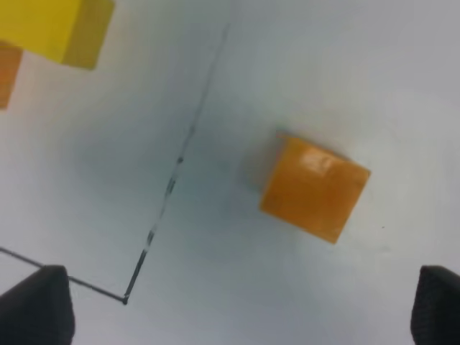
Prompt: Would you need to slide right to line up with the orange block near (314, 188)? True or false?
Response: true

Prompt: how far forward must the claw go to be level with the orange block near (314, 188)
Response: Along where the gripper points, the separation between its tips and the orange block near (314, 188) is 3.2 in.

